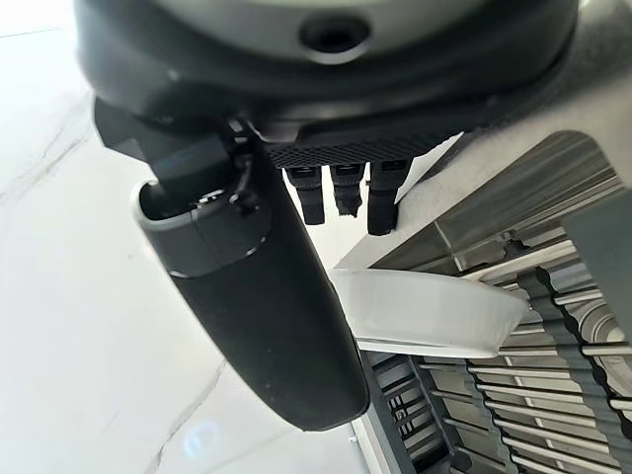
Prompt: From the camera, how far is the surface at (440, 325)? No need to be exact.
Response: around 130 mm

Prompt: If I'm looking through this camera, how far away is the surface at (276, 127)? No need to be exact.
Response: around 53 mm

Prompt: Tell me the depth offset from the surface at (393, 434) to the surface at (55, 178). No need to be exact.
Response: around 162 mm

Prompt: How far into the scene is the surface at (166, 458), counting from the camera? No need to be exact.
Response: around 417 mm

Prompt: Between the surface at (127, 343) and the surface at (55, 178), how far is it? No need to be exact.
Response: around 300 mm

